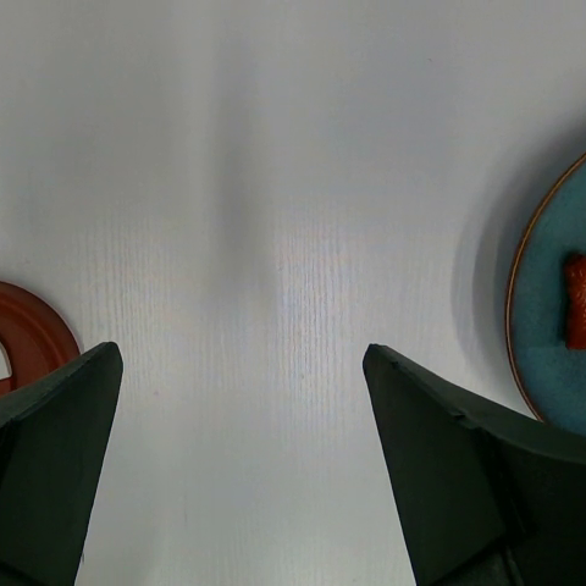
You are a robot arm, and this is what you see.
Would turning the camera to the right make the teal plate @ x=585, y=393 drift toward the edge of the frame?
No
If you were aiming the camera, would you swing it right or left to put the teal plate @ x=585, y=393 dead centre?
Right
